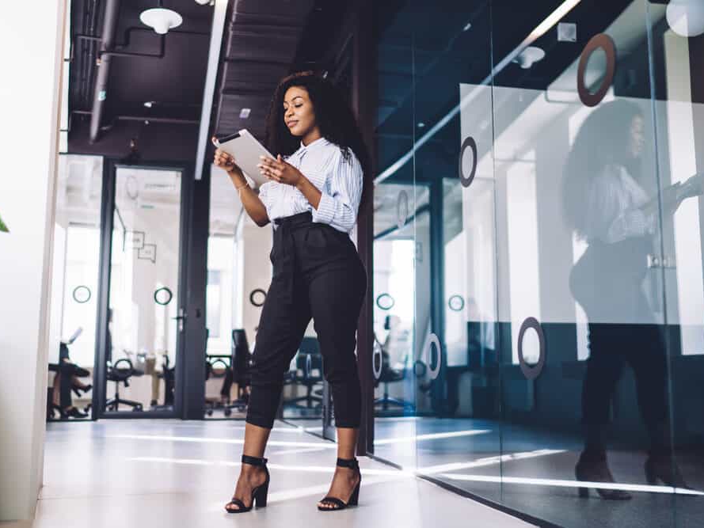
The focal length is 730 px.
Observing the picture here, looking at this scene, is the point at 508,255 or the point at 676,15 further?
the point at 508,255

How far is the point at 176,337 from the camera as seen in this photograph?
7.08 m

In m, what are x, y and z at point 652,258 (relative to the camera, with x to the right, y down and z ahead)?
(0.64, -0.01, 1.54)

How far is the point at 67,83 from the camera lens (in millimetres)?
5760

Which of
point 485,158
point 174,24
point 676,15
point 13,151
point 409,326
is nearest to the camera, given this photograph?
point 676,15

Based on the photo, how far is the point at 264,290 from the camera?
24.7 feet

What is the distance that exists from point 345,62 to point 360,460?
239 cm

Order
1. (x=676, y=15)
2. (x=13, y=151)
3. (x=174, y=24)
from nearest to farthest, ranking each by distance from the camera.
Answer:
(x=676, y=15), (x=13, y=151), (x=174, y=24)

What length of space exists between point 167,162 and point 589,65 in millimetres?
6007

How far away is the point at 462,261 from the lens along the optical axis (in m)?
2.59

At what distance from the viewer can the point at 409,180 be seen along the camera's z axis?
3.34 m

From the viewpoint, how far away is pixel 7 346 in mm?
1959

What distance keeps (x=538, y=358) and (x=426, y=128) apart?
1.35m

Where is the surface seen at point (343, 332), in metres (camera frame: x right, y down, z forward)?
(-0.03, 0.21, 2.24)

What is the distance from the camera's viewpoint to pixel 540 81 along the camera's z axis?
208 centimetres

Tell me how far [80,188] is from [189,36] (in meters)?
2.28

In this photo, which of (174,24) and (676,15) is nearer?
(676,15)

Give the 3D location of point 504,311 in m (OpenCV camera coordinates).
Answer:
(0.47, 0.15, 2.25)

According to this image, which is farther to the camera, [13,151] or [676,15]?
[13,151]

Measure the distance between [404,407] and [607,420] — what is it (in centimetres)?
159

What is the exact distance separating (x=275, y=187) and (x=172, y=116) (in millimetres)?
5282

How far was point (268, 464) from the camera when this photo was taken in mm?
3321

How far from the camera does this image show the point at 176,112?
713cm
